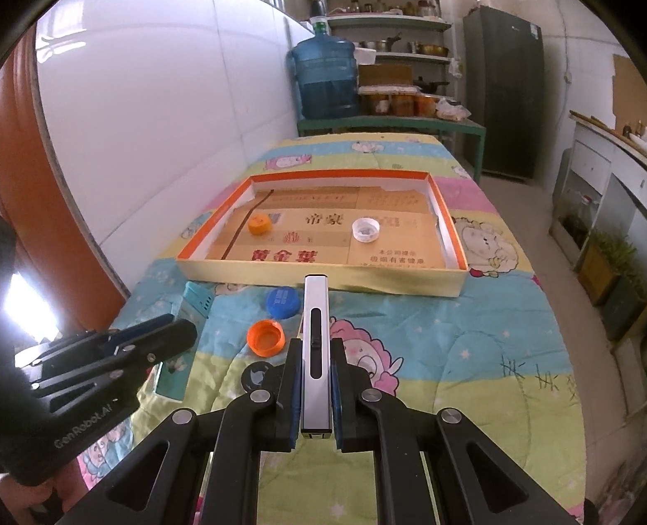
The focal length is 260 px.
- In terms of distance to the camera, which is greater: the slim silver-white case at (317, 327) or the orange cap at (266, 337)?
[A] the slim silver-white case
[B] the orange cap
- B
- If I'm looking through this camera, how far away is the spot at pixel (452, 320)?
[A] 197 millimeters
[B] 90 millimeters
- A
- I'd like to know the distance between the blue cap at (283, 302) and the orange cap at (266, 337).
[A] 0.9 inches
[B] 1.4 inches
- B
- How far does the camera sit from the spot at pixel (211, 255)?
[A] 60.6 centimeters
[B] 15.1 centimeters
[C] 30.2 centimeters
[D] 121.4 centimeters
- C
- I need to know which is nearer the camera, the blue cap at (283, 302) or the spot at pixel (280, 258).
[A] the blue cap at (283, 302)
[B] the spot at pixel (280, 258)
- A
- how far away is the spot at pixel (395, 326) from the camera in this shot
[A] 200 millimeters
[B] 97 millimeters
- A
